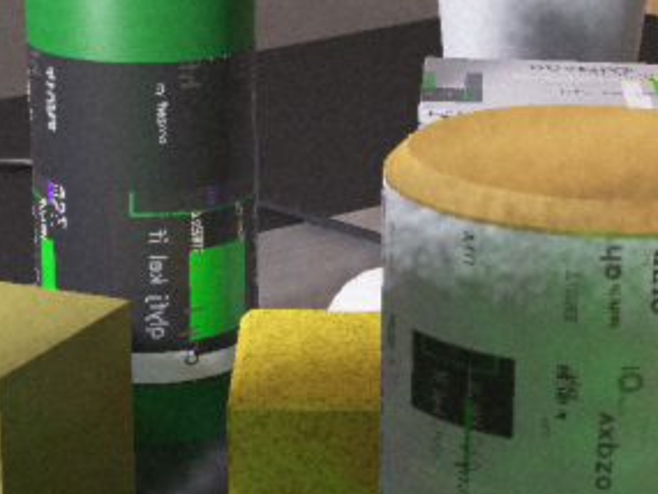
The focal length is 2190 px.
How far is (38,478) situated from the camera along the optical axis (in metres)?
0.454

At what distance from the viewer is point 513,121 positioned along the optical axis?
39.2 cm

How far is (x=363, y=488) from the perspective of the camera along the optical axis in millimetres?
466

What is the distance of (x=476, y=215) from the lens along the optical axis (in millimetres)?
348

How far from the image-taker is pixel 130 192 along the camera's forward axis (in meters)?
0.518

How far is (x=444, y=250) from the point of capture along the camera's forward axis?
0.354m
